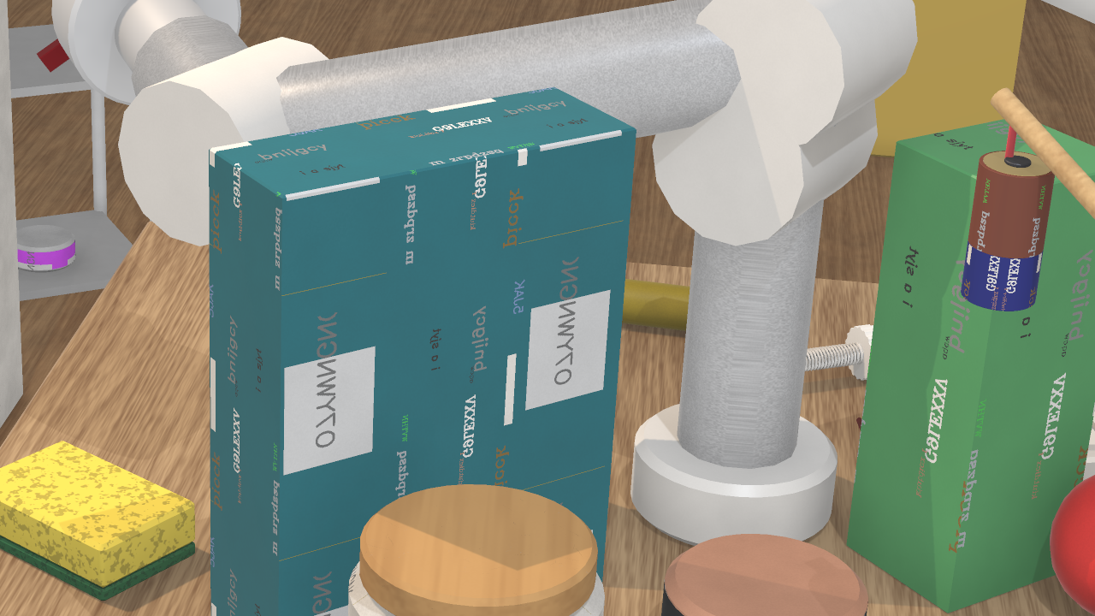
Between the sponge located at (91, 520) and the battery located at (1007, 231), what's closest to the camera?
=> battery
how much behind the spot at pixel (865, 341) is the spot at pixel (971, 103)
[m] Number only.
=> 2.37
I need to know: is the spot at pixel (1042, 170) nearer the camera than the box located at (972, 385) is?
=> yes
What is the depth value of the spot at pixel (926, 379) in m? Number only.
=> 1.01
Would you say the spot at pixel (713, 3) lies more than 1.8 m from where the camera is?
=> no
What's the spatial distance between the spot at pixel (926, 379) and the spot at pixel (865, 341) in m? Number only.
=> 0.22
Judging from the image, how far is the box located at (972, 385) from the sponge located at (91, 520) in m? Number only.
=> 0.38
